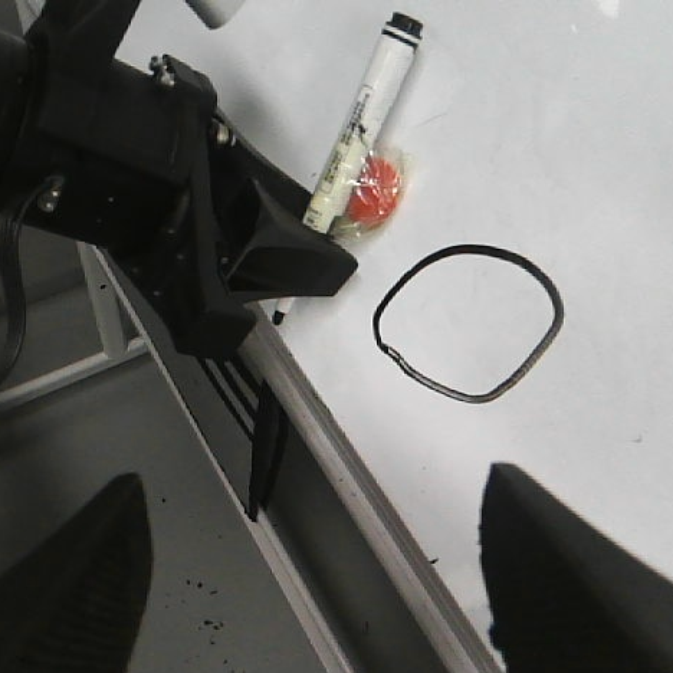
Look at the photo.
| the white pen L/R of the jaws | Right. |
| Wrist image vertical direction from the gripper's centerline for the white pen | Up. |
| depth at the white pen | 28 cm. |
